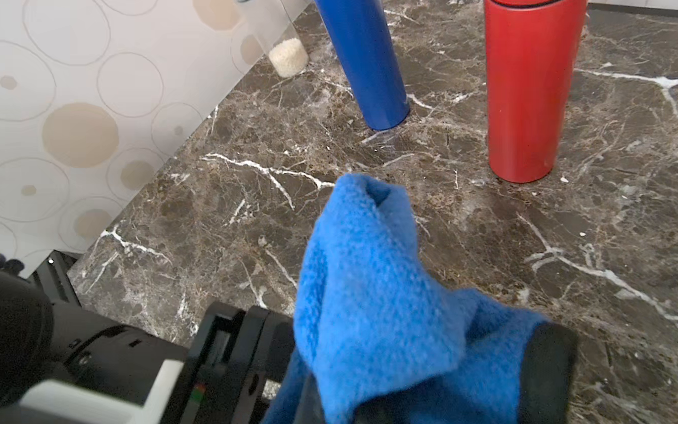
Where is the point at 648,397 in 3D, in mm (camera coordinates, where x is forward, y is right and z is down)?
(250, 225, 125)

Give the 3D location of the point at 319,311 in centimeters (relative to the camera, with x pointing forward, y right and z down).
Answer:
(9.0, -0.5, 2.4)

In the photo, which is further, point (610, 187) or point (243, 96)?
point (243, 96)

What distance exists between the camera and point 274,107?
57.0 centimetres

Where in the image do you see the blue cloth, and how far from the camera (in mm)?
(374, 292), 81 mm

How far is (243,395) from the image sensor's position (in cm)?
13.6

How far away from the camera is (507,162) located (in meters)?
0.335

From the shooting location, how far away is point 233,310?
14.8 cm

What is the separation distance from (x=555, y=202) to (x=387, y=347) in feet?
1.089

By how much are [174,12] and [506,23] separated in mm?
590

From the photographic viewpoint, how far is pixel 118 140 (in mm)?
610

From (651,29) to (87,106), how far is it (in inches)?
31.45

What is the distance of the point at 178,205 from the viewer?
54.5cm

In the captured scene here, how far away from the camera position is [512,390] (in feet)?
0.287

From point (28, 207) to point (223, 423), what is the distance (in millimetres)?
636

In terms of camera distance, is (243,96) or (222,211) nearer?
(222,211)

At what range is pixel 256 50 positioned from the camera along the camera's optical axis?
2.398 ft

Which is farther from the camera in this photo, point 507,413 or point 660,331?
point 660,331
